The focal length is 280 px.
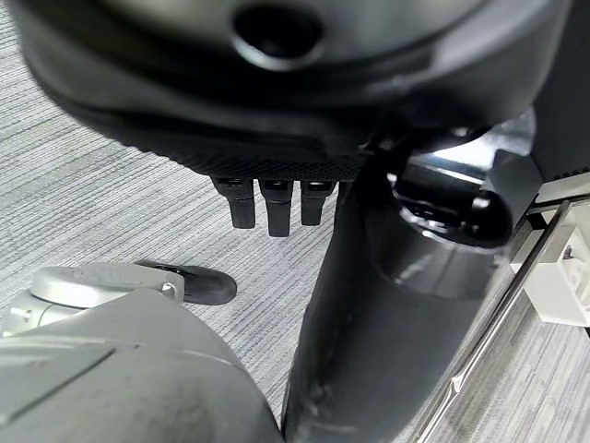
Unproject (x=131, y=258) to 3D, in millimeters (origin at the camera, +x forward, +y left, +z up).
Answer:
(525, 329, -49)

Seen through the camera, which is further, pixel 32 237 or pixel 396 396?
pixel 32 237

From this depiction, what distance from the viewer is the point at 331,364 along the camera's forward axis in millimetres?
72

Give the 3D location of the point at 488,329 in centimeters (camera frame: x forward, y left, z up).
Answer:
(59.4, -37.6, -20.4)

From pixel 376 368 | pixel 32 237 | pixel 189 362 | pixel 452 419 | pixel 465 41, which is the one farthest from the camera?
pixel 452 419

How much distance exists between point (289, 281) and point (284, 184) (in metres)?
0.532

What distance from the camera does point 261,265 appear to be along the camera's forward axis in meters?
0.623

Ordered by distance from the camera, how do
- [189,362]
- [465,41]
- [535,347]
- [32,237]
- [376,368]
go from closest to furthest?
[465,41] < [376,368] < [189,362] < [32,237] < [535,347]

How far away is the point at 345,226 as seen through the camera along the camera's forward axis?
68mm

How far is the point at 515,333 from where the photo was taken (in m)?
0.975

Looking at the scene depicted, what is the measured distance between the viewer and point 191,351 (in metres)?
0.136

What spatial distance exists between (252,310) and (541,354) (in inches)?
43.40

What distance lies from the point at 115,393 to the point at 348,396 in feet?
0.283

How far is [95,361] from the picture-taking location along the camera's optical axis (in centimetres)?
11.7

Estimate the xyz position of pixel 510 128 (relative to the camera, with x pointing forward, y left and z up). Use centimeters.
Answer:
(5.4, -3.8, 2.0)

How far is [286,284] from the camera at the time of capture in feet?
2.108

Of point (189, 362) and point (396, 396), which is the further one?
point (189, 362)

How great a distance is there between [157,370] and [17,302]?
0.218m

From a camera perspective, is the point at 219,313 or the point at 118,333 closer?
the point at 118,333

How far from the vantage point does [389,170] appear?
61 millimetres

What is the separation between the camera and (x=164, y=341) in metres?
0.142

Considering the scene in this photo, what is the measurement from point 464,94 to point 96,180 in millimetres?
628

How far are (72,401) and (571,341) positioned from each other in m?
1.578
